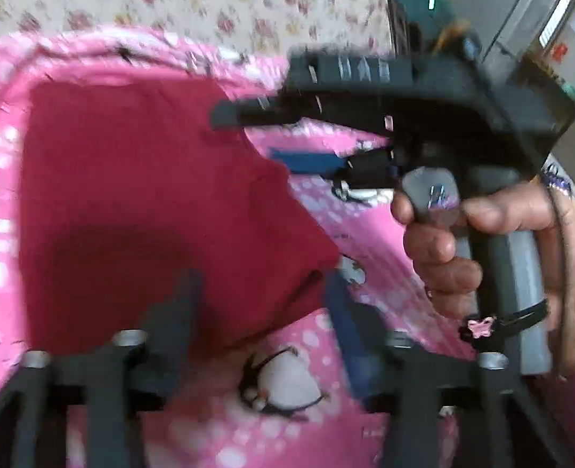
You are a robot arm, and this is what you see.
How far is the spot at pixel (x=277, y=449) from where the picture was taken?
[1] 16 cm
[2] 28 cm
[3] 9 cm
[4] 5 cm
-> 1
What distance is there between the spot at pixel (x=411, y=36) and the spot at pixel (x=437, y=254)?
[1] 11 cm
[2] 6 cm
[3] 23 cm
[4] 46 cm
-> 1
How far back from the lens is the spot at pixel (x=105, y=57)?
[1] 28 cm
[2] 60 cm
-> 1
What's the range from the camera to the spot at pixel (x=521, y=328)?
[1] 13 cm
[2] 24 cm
-> 1
What distance is the spot at pixel (x=437, y=254) from the camera at?
[1] 4 cm
[2] 7 cm
[3] 15 cm
-> 3
closest to cam between the spot at pixel (x=184, y=454) and the spot at pixel (x=163, y=377)?
[1] the spot at pixel (x=184, y=454)
[2] the spot at pixel (x=163, y=377)
-> 2
How far is the spot at pixel (x=411, y=36) from where the picture was taken?
[1] 8 cm
[2] 14 cm
-> 2
